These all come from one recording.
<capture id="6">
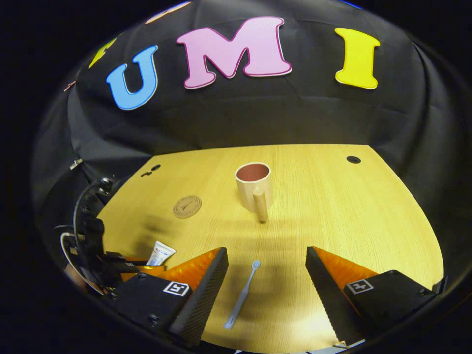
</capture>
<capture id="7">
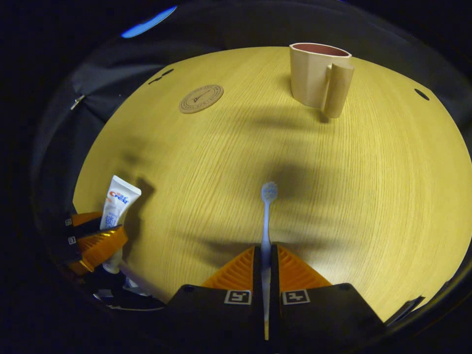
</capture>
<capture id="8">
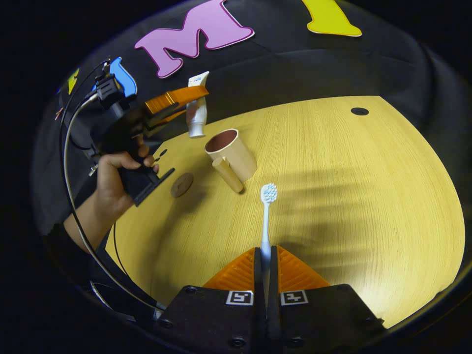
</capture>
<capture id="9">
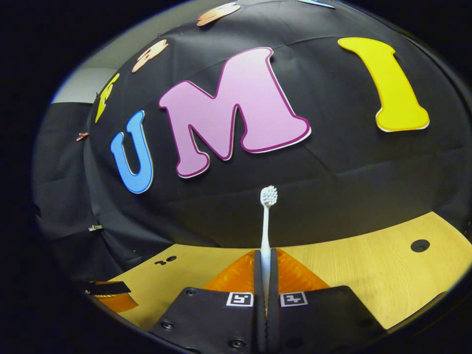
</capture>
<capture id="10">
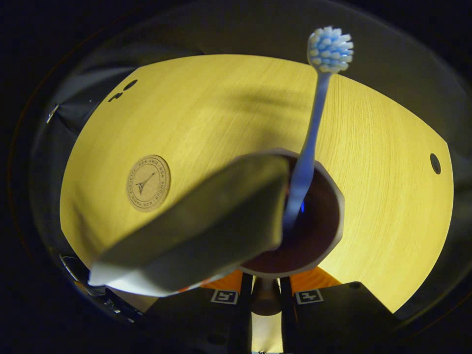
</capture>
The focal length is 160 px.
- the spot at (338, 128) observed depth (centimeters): 18.3
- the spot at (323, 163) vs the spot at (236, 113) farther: spot at (236, 113)
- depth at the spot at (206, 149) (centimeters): 20.5
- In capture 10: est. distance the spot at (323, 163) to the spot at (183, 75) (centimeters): 33.9
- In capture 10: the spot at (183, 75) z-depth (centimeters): 26.4
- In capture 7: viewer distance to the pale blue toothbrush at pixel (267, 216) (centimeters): 14.5
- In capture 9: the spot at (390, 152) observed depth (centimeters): 20.5
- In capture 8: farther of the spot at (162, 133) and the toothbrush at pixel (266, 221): spot at (162, 133)
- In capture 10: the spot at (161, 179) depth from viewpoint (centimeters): 20.5
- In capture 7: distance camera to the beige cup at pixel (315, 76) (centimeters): 13.2
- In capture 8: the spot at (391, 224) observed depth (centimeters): 13.4
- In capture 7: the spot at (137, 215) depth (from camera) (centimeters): 20.0
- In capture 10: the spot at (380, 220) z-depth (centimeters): 14.0
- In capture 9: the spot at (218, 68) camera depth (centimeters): 30.3
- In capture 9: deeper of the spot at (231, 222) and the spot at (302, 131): spot at (231, 222)
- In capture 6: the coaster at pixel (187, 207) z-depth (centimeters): 41.5
